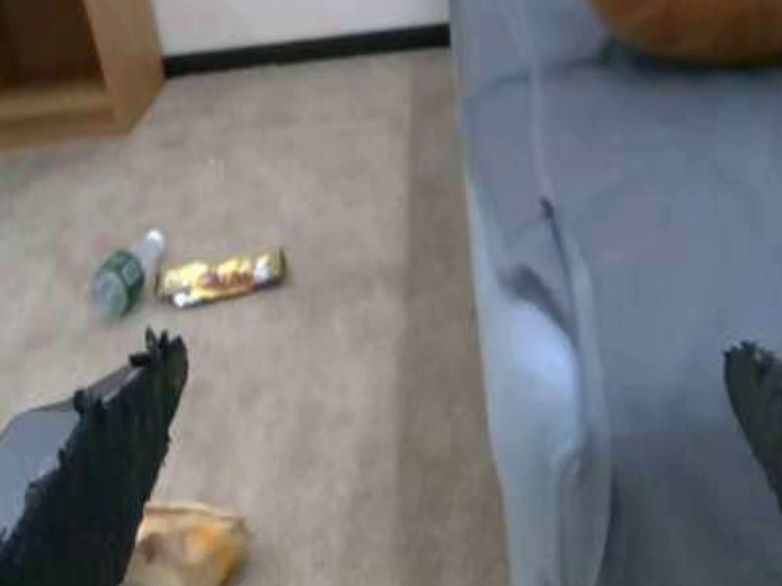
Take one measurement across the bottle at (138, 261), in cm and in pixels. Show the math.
Actual size ≈ 15.9 cm
Opposite edges: (97, 308), (162, 235)
Size in the image = √((162 - 97)² + (308 - 235)²) = 98 px
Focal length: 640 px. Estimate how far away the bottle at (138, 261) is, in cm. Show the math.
Distance from the camera = focal length · actual size / size in the image = 640 · 15.9 / 98 = 103.8 cm
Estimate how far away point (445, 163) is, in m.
1.276
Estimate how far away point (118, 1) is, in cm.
152.9
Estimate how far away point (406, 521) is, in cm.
70.2
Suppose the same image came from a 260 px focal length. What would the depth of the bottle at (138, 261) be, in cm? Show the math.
Distance from the camera = focal length · actual size / size in the image = 260 · 15.9 / 98 = 42.2 cm
